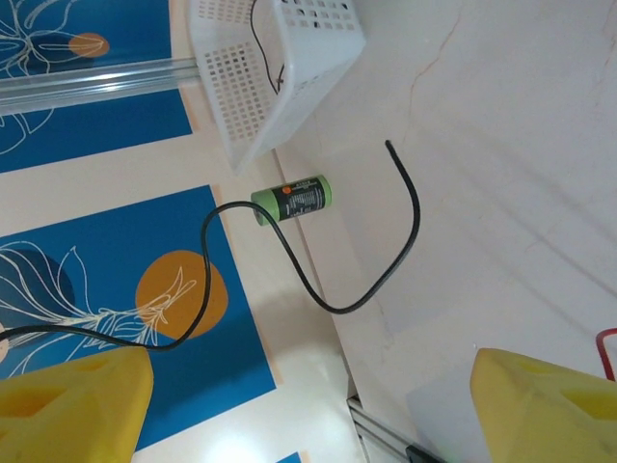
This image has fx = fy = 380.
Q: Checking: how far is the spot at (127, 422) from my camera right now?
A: Around 8.4 cm.
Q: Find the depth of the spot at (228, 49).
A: Around 61.8 cm.
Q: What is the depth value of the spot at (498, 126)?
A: Around 26.6 cm.
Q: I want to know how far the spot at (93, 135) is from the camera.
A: Around 69.5 cm.
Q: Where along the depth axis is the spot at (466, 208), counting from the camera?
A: Around 31.7 cm.
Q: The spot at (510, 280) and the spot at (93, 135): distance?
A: Around 71.5 cm.
